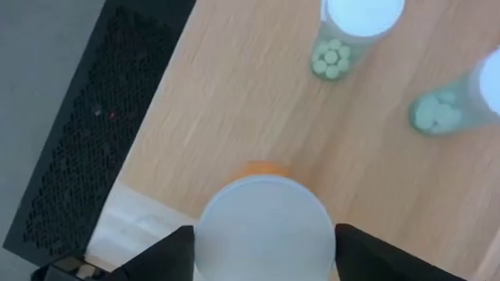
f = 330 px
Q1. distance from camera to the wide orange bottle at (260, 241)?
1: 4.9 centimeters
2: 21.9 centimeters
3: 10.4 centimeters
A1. 3

